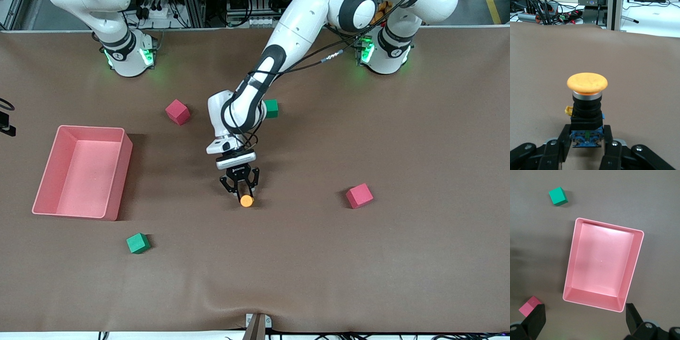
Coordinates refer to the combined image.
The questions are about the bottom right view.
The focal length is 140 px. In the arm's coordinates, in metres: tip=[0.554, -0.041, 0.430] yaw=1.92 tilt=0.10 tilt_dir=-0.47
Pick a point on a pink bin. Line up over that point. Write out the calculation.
Pink bin: at (602, 266)
Spot straight below the gripper: (598, 250)
Error right in the image ~ 0.018 m
Error up in the image ~ -0.068 m
Image right, in the arm's axes = (cos(yaw), sin(yaw)) = (cos(1.92), sin(1.92)) = (-0.342, 0.940)
Image up, in the arm's axes = (-sin(yaw), cos(yaw)) = (-0.940, -0.342)
Move = error right * image right + error up * image up = 0.018 * (-0.342, 0.940) + (-0.068) * (-0.940, -0.342) = (0.058, 0.040) m
New position = tip + move = (0.554, -0.041) + (0.058, 0.040) = (0.612, -0.001) m
Distance to move = sqrt(0.058**2 + 0.040**2) = 0.070 m
Lined up before moving (within 0.02 m)? 0.070 >= 0.02, so no
